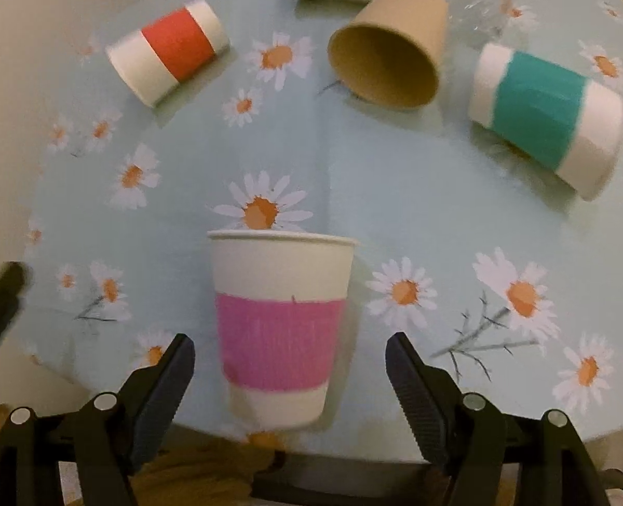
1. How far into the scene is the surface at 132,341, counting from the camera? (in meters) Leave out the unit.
0.219
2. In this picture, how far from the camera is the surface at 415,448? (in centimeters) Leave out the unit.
15.9
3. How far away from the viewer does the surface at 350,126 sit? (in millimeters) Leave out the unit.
200
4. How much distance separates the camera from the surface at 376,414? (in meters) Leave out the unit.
0.169
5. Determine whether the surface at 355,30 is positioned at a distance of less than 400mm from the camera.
Yes
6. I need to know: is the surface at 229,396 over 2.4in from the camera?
Yes
